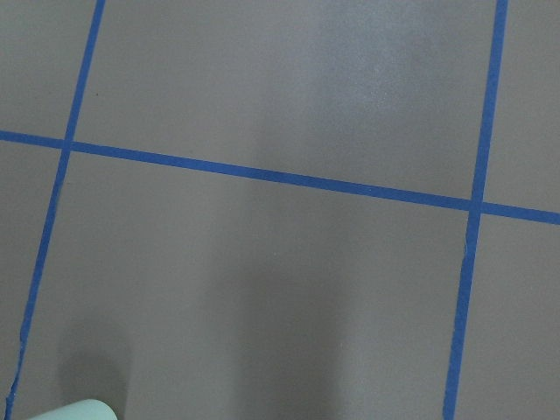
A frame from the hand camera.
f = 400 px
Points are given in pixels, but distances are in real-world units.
Input: how far between the spot at column 486, row 359 and the spot at column 59, row 329
Output: approx 404 millimeters
Input: More than 900 millimeters between the camera and the spot at column 435, row 268?
Output: No.
Input: How far is the spot at column 182, row 116 from where the picture was taken?
Output: Around 407 millimeters.
Input: Estimate, in the real 3D scene, the distance from the spot at column 182, row 116 to the spot at column 554, row 37.
Output: They're about 359 millimeters apart.
Input: Camera-to-spot at column 554, row 37 range?
Output: 369 millimeters.
Input: Looking at this photo, what's the depth of the spot at column 59, row 329?
Output: The depth is 401 millimeters.
Input: Tell me how far into the scene the spot at column 486, row 359 sits, measured from the camera.
Output: Around 354 millimeters.
Input: How much distance separates the camera from the spot at column 551, row 217?
Output: I'd say 357 millimeters.
